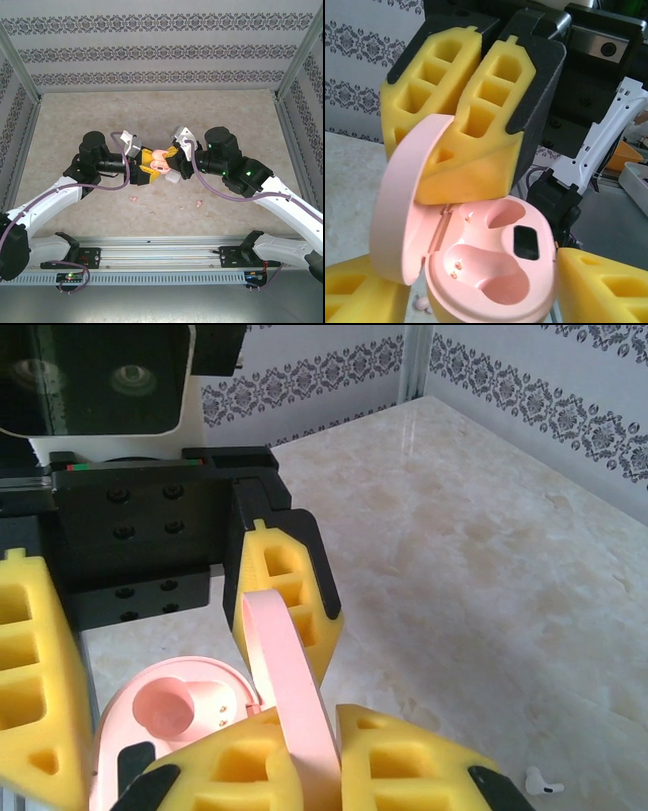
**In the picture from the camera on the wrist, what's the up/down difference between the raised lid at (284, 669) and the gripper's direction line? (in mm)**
Moving 24 millimeters up aligns it.

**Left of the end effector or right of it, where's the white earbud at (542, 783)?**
Confirmed: right.

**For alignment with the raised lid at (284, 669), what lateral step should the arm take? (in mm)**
About 8 millimeters left.

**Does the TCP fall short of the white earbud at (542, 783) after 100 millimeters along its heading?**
yes

